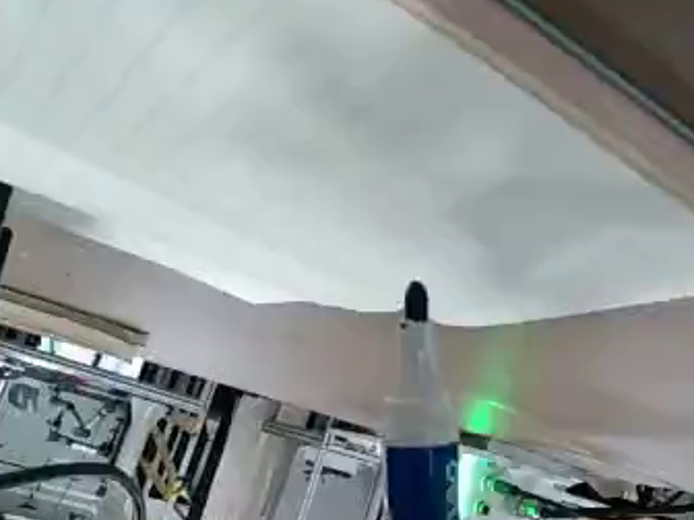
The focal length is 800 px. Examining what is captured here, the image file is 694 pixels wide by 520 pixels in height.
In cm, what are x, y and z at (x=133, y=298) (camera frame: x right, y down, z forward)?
(-14.6, 2.7, 58.7)

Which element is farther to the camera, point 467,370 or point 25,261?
point 25,261

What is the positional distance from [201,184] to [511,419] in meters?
0.445

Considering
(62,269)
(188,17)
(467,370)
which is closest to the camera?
(188,17)

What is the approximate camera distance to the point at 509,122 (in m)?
0.125

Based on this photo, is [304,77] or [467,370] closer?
[304,77]

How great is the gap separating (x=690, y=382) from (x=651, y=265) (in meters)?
0.155

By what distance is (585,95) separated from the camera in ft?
0.382

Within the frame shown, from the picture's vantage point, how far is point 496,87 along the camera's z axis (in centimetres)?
11.7

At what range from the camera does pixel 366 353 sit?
0.489m

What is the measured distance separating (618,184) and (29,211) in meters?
0.256

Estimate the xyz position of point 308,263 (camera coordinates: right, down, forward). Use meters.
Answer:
(-0.011, 0.001, 0.251)

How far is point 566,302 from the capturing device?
0.655ft

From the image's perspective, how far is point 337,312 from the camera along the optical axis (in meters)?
0.387

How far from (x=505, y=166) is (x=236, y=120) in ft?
0.174

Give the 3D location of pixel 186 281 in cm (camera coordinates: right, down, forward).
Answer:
(-8.2, 1.2, 43.9)

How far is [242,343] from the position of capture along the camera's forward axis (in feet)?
2.165

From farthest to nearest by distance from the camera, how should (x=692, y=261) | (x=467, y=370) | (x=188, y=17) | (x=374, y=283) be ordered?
(x=467, y=370), (x=374, y=283), (x=692, y=261), (x=188, y=17)

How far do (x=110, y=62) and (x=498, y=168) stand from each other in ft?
0.237

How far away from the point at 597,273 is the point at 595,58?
0.231 feet

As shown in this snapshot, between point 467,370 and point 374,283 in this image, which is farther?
point 467,370

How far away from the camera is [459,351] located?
0.384 metres

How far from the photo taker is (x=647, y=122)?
12.0 centimetres
